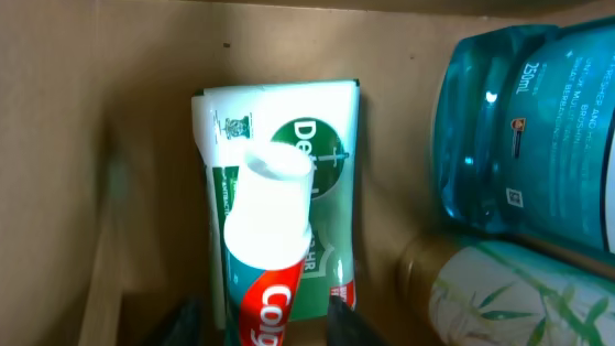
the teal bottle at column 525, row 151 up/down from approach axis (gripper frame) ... Up 0.033 m.
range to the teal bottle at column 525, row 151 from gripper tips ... 0.094 m.
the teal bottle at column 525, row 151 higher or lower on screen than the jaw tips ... Higher.
